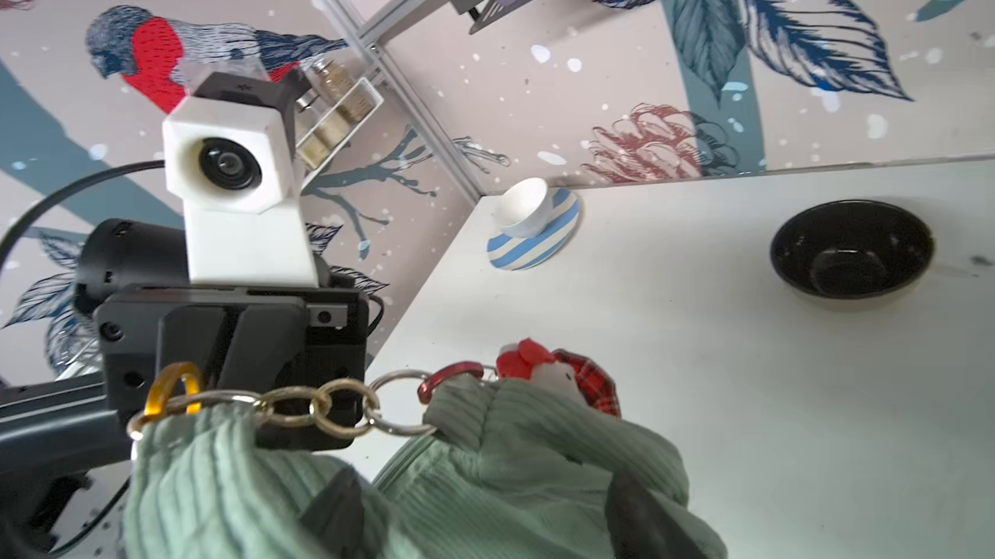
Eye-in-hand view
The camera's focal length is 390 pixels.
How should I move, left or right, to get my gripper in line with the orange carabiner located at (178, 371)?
Easy: left.
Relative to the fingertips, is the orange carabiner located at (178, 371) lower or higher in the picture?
In the picture, the orange carabiner located at (178, 371) appears higher than the fingertips.
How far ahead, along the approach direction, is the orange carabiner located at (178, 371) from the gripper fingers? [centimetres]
Looks like 3.4 cm.
